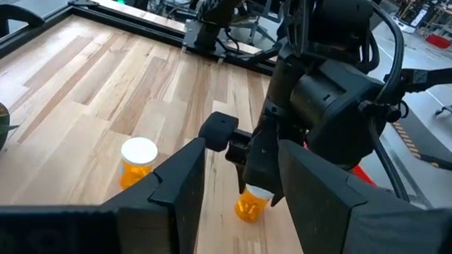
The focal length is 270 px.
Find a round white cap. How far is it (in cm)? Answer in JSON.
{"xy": [139, 147], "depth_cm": 35.0}
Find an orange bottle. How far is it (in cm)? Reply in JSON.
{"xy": [255, 197], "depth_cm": 36.4}
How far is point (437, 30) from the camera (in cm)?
436.8
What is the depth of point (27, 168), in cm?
34.8
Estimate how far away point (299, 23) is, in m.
0.242
